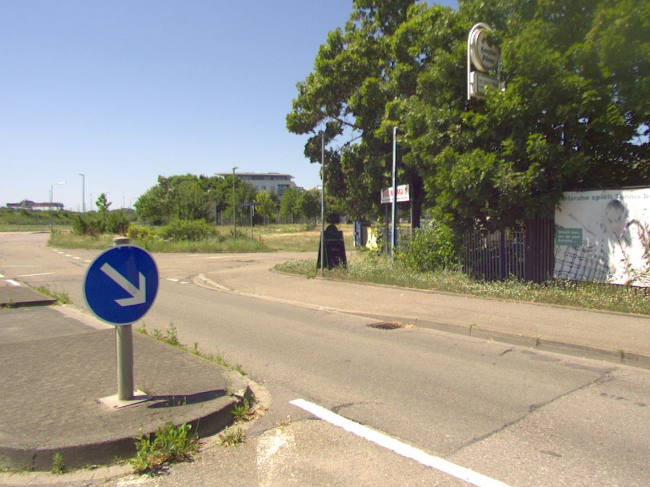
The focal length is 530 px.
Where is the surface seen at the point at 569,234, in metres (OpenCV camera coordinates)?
(4.72, -0.17, 9.82)

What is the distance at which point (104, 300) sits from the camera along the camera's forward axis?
39.7 feet

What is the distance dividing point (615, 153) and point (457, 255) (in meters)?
4.32

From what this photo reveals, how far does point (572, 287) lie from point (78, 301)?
1025cm

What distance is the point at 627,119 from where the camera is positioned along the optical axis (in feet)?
28.9

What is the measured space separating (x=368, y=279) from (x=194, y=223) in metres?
26.6

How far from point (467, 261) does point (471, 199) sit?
3.09 metres

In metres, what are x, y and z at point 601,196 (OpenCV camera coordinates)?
(5.10, -0.82, 9.32)

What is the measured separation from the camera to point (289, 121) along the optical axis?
20.2 m

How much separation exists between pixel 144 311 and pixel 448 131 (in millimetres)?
7191

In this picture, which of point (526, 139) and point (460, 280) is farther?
point (460, 280)

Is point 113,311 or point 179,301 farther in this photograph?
point 179,301

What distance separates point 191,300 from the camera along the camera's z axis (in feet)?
39.1

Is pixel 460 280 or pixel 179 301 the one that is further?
pixel 460 280

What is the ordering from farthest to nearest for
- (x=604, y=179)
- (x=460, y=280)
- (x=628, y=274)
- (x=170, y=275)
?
(x=170, y=275)
(x=460, y=280)
(x=604, y=179)
(x=628, y=274)

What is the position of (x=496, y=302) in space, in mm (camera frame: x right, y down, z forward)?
(3080, 1025, 9281)

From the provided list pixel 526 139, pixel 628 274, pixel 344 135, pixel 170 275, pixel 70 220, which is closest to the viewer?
pixel 628 274

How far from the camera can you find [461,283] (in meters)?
12.6

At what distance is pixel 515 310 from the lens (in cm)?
863

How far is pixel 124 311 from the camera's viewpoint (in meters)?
10.3

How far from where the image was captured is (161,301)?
38.5 ft

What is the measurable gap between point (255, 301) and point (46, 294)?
16.9 ft

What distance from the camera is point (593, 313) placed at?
787cm
